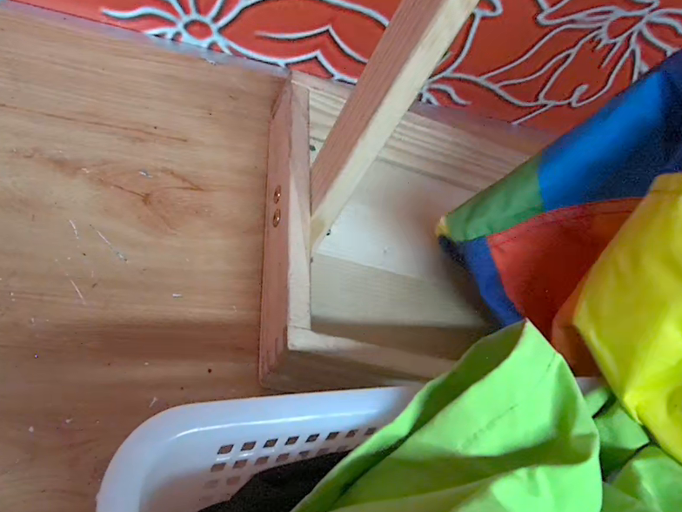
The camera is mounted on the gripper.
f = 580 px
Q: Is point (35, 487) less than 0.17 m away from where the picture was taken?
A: no
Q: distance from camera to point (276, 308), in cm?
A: That's 36.9 cm.
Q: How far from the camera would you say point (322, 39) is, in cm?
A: It's 56.3 cm away.
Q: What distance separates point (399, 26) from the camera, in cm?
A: 31.7 cm, roughly.
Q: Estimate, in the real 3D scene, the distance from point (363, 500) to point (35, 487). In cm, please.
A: Best guess: 16.8 cm.
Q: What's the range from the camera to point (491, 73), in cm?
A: Roughly 64.3 cm from the viewpoint.
